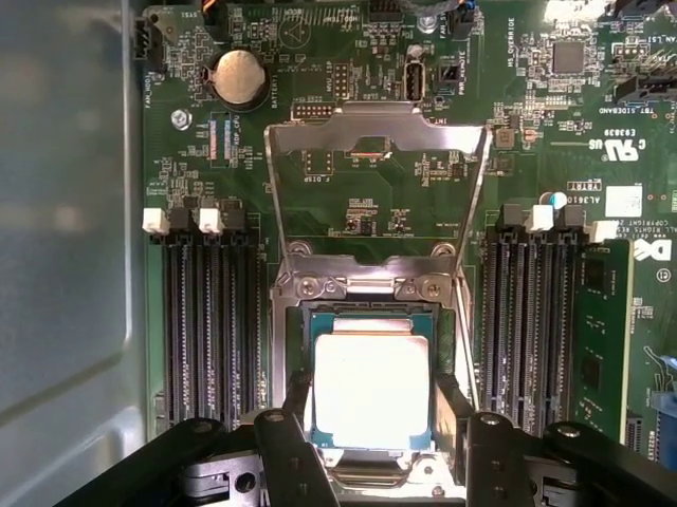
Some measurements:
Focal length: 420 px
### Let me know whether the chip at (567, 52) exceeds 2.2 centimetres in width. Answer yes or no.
No.

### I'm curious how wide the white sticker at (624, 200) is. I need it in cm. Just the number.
1.3

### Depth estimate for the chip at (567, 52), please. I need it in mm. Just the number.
153

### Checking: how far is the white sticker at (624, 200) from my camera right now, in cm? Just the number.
15.5

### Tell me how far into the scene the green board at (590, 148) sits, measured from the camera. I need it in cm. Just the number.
15.4

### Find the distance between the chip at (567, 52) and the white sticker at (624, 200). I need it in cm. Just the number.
5.9

